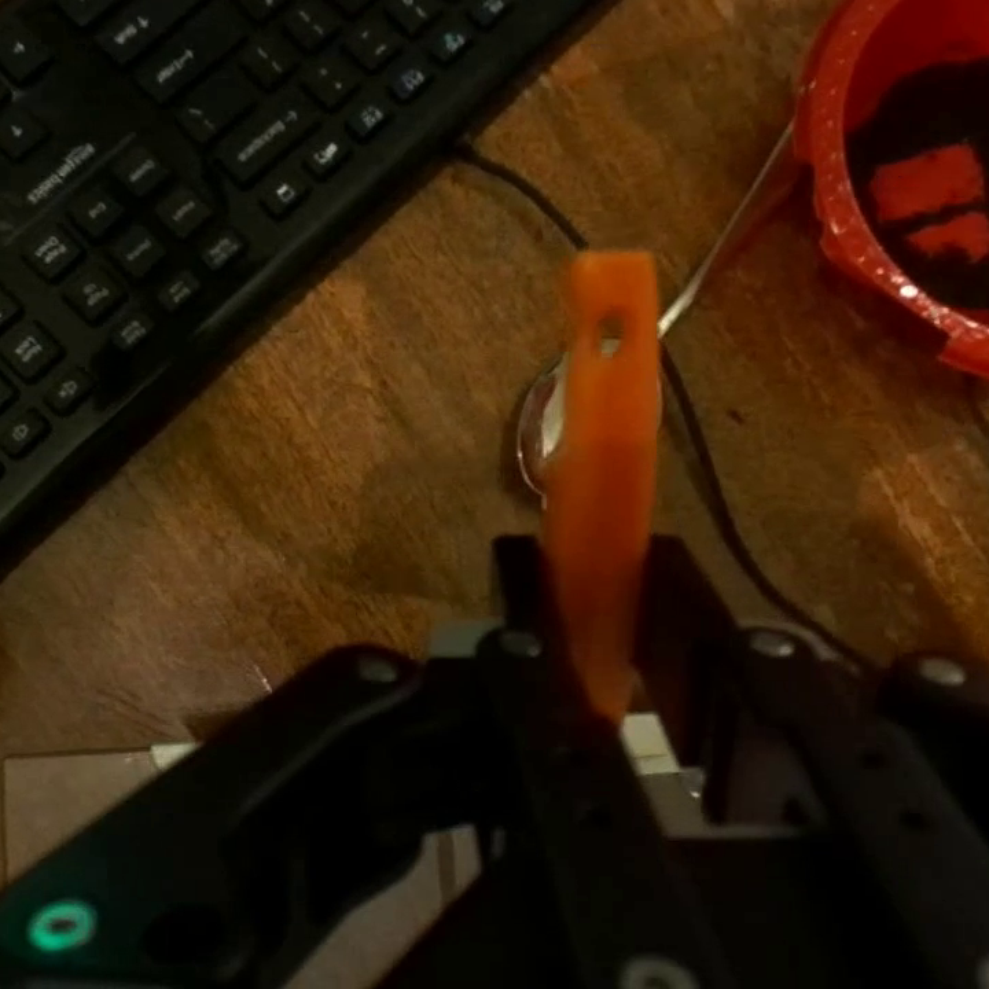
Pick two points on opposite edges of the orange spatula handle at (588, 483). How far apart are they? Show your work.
Physical span ≈ 1.6 cm
Endpoints: (546, 479), (655, 491)
Span in the image = sqrt((655 - 546)^2 + (491 - 479)^2) = 110 px
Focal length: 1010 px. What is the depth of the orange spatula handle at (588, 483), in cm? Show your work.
Distance = focal length * physical span / span in the image = 1010 * 1.6 / 110 = 14.7 cm
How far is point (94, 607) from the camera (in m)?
0.33
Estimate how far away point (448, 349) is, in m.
0.34
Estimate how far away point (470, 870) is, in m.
0.32
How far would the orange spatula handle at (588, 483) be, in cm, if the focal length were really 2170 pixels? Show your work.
Distance = focal length * physical span / span in the image = 2170 * 1.6 / 110 = 31.6 cm
